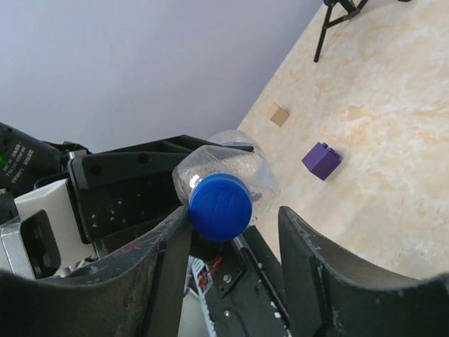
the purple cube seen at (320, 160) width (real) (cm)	4
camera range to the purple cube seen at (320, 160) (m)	0.42
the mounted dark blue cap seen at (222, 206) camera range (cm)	14
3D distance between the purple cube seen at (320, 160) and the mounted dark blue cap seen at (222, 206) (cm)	31
